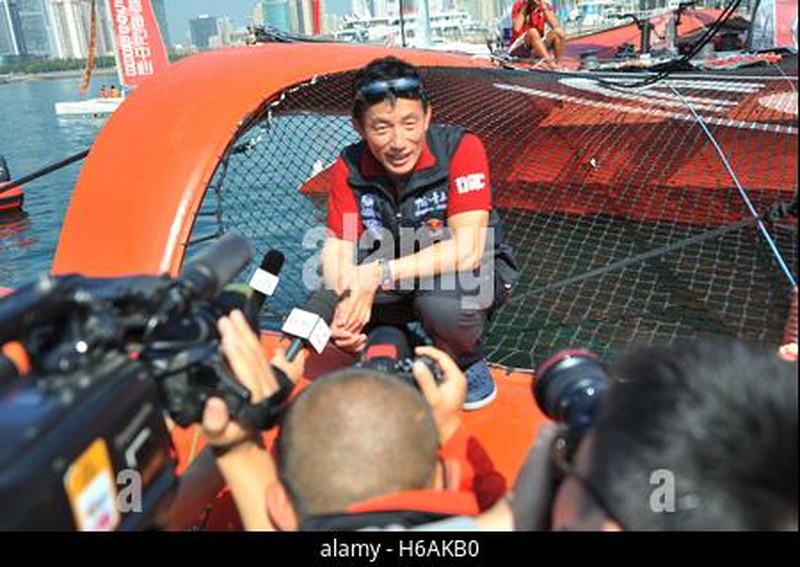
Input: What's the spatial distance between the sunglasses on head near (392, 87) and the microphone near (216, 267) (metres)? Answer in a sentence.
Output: The vector from the sunglasses on head near (392, 87) to the microphone near (216, 267) has a length of 0.80 meters.
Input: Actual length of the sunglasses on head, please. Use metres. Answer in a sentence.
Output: The maximum extent of the sunglasses on head is roughly 0.15 meters.
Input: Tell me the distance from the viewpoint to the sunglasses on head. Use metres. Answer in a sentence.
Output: The distance from the camera to the sunglasses on head comes out to 2.27 meters.
